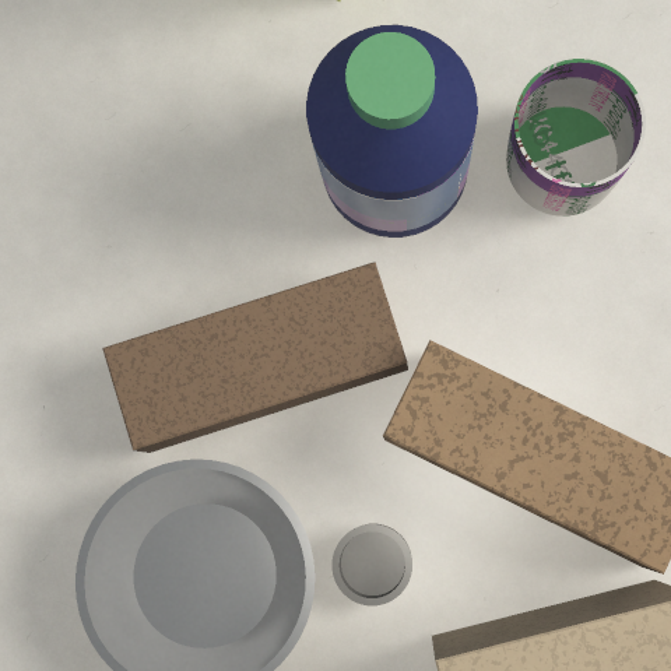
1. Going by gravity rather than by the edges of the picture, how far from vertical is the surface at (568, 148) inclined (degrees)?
90
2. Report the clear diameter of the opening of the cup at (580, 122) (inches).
1.9
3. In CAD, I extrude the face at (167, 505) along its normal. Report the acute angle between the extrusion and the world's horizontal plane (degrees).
36
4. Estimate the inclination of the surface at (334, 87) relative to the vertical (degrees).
35
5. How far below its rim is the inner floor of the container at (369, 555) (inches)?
0.5
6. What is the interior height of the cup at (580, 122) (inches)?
2.3
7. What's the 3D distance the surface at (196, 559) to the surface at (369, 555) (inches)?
2.8
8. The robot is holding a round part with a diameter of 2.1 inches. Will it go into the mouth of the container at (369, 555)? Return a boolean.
false
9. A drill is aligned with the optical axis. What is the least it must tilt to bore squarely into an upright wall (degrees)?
83
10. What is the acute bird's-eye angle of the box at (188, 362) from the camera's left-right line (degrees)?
17
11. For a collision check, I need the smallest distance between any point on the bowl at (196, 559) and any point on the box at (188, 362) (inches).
0.3
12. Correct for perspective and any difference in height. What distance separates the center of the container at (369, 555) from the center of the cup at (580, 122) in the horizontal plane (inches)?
7.4
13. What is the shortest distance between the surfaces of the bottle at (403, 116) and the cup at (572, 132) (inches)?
0.6
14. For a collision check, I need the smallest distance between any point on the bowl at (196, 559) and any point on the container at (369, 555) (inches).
0.5
